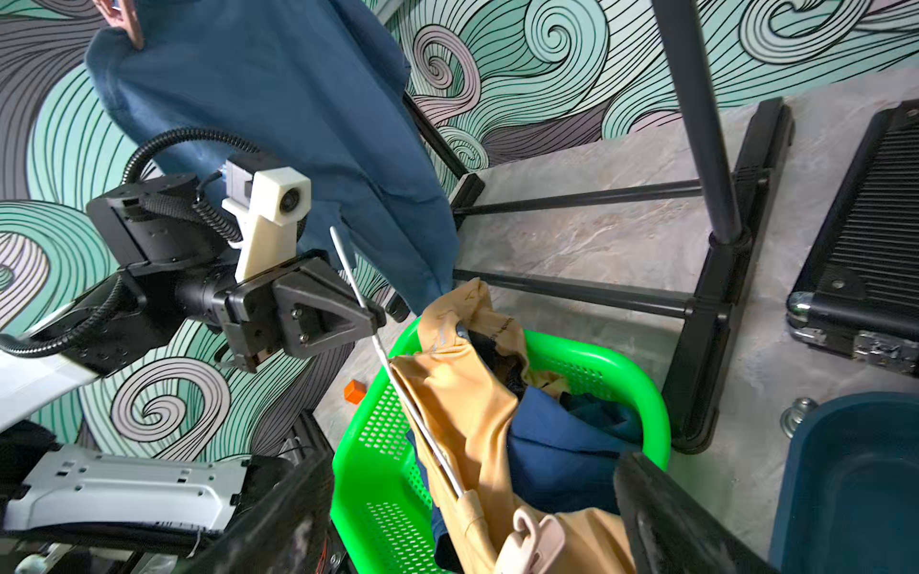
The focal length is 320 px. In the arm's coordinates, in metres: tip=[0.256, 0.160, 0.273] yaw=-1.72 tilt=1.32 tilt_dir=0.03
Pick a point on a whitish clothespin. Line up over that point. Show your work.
Whitish clothespin: pixel (531, 548)
Where the gripper would land: (626, 551)
Gap right in the picture ≈ -0.036 m
Gap up in the picture ≈ -0.001 m
Picture right, in the arm's axes = (cos(yaw), sin(yaw)) = (cos(-1.72), sin(-1.72)) = (-0.149, -0.989)
Picture up, in the arm's axes = (-sin(yaw), cos(yaw)) = (0.989, -0.149)
Move = gap right · picture right + gap up · picture up = -0.036 · (-0.149, -0.989) + (-0.001) · (0.989, -0.149) = (0.004, 0.036) m
Goal = tip + move = (0.256, 0.160) + (0.004, 0.036) = (0.260, 0.196) m
Length of the move = √(0.004² + 0.036²) = 0.036 m
Lined up before the move (within 0.02 m)? 0.036 ≥ 0.02, so no
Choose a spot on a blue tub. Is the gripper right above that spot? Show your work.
Blue tub: pixel (847, 517)
Where the gripper would land: (626, 551)
Gap right in the picture ≈ 0.115 m
Gap up in the picture ≈ 0.020 m
Picture right, in the arm's axes = (cos(yaw), sin(yaw)) = (cos(-1.72), sin(-1.72)) = (-0.149, -0.989)
Picture up, in the arm's axes = (-sin(yaw), cos(yaw)) = (0.989, -0.149)
Move = gap right · picture right + gap up · picture up = 0.115 · (-0.149, -0.989) + 0.020 · (0.989, -0.149) = (0.003, -0.117) m
Goal = tip + move = (0.256, 0.160) + (0.003, -0.117) = (0.259, 0.043) m
Length of the move = √(0.003² + (-0.117)²) = 0.117 m
Lined up (within 0.02 m)? 0.117 ≥ 0.02, so no
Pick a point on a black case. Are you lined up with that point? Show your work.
Black case: pixel (840, 302)
Where the gripper would land: (626, 551)
Gap right in the picture ≈ 0.175 m
Gap up in the picture ≈ 0.122 m
Picture right, in the arm's axes = (cos(yaw), sin(yaw)) = (cos(-1.72), sin(-1.72)) = (-0.149, -0.989)
Picture up, in the arm's axes = (-sin(yaw), cos(yaw)) = (0.989, -0.149)
Move = gap right · picture right + gap up · picture up = 0.175 · (-0.149, -0.989) + 0.122 · (0.989, -0.149) = (0.095, -0.191) m
Goal = tip + move = (0.256, 0.160) + (0.095, -0.191) = (0.351, -0.031) m
Length of the move = √(0.095² + (-0.191)²) = 0.213 m
Lined up (within 0.02 m)? 0.213 ≥ 0.02, so no
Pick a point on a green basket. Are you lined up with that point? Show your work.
Green basket: pixel (381, 501)
Where the gripper would land: (626, 551)
Gap right in the picture ≈ -0.318 m
Gap up in the picture ≈ 0.087 m
Picture right, in the arm's axes = (cos(yaw), sin(yaw)) = (cos(-1.72), sin(-1.72)) = (-0.149, -0.989)
Picture up, in the arm's axes = (-sin(yaw), cos(yaw)) = (0.989, -0.149)
Move = gap right · picture right + gap up · picture up = -0.318 · (-0.149, -0.989) + 0.087 · (0.989, -0.149) = (0.133, 0.302) m
Goal = tip + move = (0.256, 0.160) + (0.133, 0.302) = (0.389, 0.462) m
Length of the move = √(0.133² + 0.302²) = 0.330 m
Lined up (within 0.02 m)? 0.330 ≥ 0.02, so no
